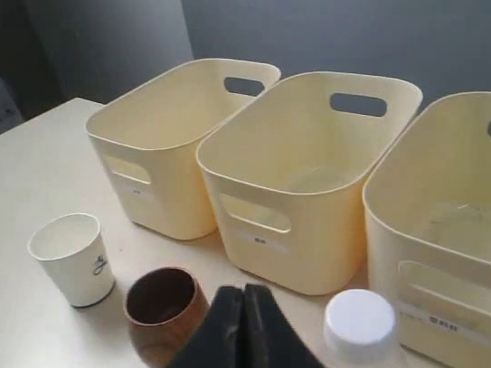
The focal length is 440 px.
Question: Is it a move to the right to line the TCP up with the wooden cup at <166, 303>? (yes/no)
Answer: No

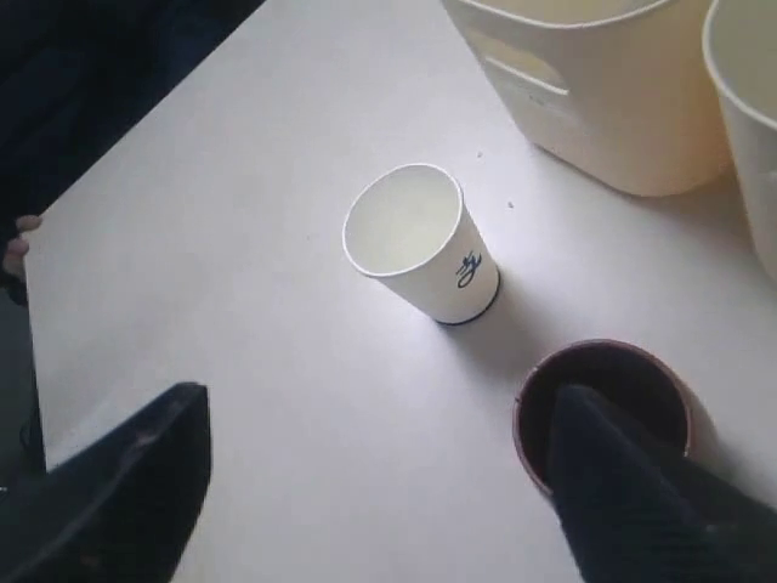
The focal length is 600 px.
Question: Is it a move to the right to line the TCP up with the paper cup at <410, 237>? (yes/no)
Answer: Yes

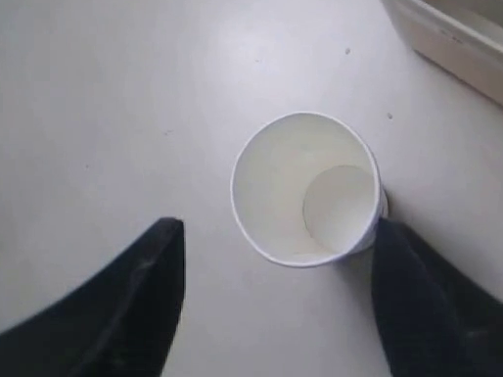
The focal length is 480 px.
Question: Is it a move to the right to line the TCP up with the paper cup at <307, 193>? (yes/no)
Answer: Yes

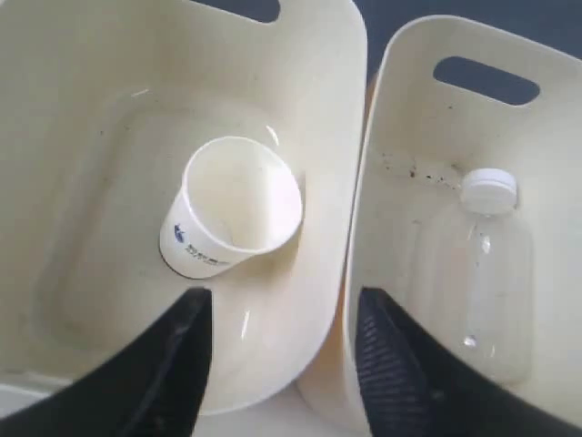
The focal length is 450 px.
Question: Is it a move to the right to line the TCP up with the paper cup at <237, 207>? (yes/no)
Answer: No

